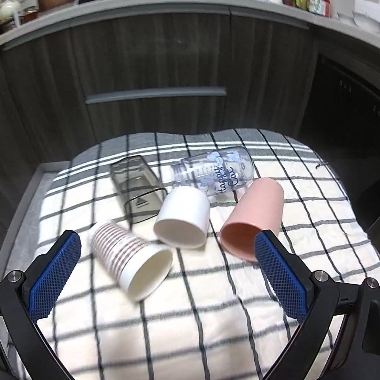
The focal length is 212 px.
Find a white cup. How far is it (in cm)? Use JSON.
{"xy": [182, 221], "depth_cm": 23.7}
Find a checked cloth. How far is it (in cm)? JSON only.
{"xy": [204, 316], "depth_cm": 20.4}
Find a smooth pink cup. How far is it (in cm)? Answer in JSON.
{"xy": [251, 218], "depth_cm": 22.2}
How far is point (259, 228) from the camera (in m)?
0.212
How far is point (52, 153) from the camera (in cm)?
100.4
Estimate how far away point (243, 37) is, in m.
0.644
